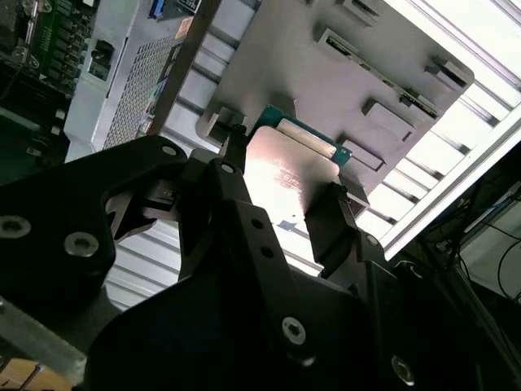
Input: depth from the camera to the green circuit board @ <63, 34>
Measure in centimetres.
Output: 29.4 centimetres.
